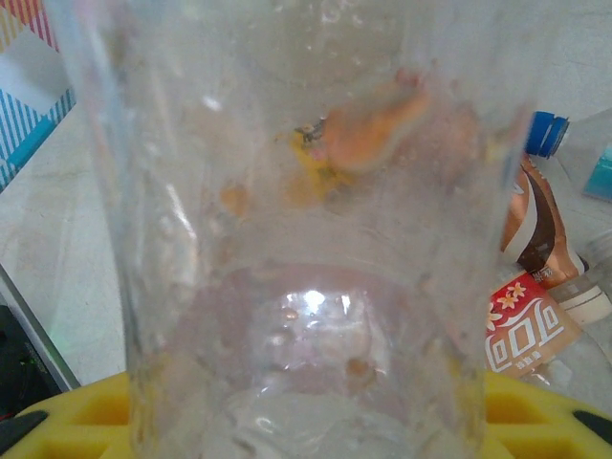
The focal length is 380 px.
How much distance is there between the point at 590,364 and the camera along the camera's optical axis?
0.25 m

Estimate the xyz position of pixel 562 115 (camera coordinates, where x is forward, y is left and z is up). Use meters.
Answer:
(0.304, -0.214, 0.095)

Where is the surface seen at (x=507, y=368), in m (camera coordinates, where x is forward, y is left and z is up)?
(0.215, -0.119, -0.080)

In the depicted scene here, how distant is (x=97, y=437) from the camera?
0.06 meters

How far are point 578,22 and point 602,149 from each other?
0.15 metres

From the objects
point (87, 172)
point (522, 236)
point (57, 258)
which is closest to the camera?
point (522, 236)

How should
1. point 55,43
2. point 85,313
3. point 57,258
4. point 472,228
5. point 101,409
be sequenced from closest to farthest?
point 101,409 < point 472,228 < point 85,313 < point 57,258 < point 55,43

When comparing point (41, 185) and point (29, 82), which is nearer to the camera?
point (41, 185)

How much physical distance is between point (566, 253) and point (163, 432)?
10.34 inches

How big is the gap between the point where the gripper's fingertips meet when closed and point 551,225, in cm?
22.0

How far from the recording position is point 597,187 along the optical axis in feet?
0.88

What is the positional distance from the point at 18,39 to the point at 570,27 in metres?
0.64

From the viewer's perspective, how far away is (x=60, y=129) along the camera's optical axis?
515mm

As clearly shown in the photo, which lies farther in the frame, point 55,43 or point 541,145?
point 55,43

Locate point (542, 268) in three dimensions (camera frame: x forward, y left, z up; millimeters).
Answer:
(241, -156, -24)

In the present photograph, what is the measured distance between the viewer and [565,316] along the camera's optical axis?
0.711ft

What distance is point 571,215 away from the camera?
0.28 meters

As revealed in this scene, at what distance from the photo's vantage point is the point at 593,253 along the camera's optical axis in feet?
0.79

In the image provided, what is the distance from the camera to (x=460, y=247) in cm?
19.7

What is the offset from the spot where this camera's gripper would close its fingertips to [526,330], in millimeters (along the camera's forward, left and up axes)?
(118, -126, -21)

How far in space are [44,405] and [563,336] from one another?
24.0 cm

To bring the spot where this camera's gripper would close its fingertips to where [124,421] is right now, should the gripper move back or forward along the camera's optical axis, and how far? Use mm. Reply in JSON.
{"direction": "back", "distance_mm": 22}

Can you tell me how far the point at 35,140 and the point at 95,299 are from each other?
334 millimetres

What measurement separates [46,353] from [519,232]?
462 mm

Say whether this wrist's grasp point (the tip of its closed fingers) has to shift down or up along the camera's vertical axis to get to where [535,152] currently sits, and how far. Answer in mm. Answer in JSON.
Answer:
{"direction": "up", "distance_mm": 93}

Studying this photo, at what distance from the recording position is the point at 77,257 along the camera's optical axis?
1.399ft

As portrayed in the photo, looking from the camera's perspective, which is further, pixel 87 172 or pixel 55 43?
pixel 55 43
